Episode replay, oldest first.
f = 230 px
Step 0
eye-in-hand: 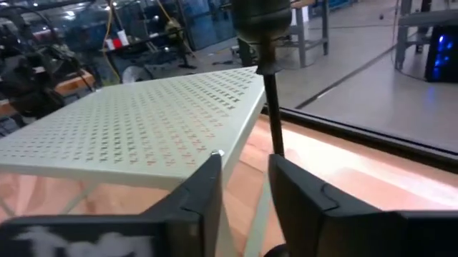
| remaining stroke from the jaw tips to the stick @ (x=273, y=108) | 0.6 inches |
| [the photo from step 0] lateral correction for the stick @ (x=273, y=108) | right |
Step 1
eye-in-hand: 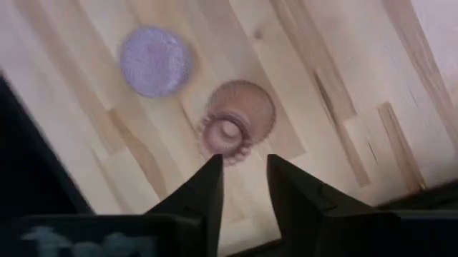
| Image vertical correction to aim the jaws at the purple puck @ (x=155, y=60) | up |
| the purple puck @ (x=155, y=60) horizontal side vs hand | left |
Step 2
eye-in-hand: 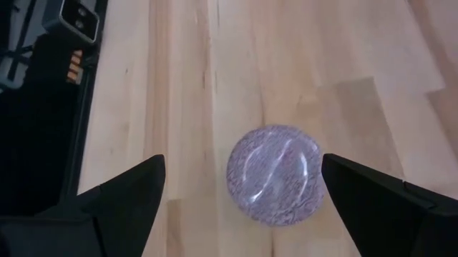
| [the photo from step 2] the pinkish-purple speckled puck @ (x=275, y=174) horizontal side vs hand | right |
